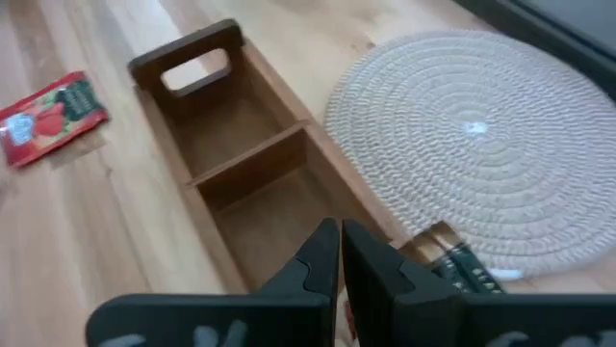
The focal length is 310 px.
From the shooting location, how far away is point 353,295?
0.283ft

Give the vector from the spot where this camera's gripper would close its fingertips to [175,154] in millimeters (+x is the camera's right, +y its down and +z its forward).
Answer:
(-80, -29, 54)

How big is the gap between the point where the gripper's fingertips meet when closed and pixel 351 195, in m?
0.044

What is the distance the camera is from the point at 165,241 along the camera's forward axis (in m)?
0.191

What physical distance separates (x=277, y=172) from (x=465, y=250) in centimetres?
10.9

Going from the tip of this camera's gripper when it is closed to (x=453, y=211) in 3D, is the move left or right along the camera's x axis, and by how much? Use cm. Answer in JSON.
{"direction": "right", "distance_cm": 7.4}

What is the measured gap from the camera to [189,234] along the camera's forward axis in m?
0.193

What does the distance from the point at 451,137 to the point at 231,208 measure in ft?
0.492

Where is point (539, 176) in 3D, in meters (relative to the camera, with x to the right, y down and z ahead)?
(0.141, 0.001, 0.190)

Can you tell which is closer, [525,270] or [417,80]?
[525,270]

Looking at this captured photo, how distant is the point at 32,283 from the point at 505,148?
30.2cm

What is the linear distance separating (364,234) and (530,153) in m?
0.168

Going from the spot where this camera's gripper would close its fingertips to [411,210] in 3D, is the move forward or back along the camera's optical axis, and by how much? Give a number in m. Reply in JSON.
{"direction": "forward", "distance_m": 0.075}

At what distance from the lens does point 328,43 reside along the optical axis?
26.8 cm

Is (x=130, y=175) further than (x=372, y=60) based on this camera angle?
No

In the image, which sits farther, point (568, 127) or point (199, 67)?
point (199, 67)

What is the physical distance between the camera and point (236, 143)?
0.708 ft

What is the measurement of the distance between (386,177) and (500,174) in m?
0.070

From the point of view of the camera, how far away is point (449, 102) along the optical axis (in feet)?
0.727

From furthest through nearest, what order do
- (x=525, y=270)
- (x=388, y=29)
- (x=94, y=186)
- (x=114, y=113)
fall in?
1. (x=388, y=29)
2. (x=114, y=113)
3. (x=94, y=186)
4. (x=525, y=270)

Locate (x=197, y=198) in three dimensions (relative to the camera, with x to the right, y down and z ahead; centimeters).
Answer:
(-5.3, 1.1, 15.0)

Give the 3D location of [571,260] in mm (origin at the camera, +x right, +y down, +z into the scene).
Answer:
(139, 45, 164)

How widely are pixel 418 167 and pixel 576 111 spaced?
12.1 cm

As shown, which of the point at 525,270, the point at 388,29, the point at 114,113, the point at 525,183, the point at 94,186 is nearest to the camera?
the point at 525,270

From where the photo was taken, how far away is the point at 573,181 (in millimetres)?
188

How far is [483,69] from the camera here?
9.23 inches

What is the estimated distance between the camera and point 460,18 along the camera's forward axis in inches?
10.77
